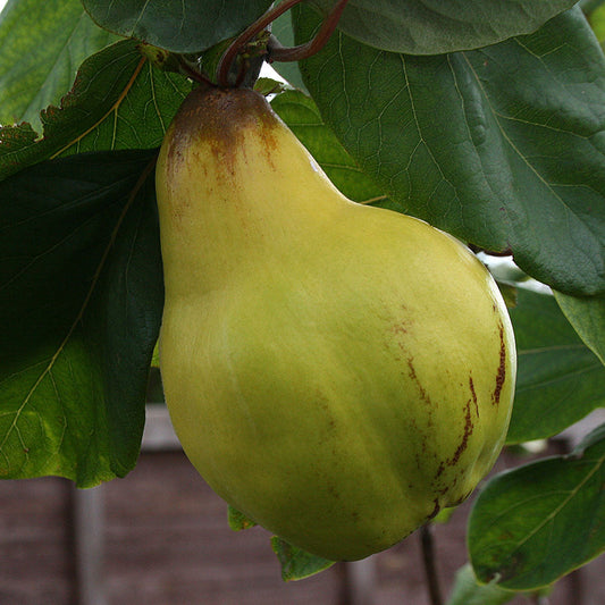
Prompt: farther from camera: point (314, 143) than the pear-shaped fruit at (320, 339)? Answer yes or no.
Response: Yes.

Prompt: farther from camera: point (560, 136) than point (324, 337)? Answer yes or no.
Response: Yes.

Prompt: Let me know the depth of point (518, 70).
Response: 351 mm.

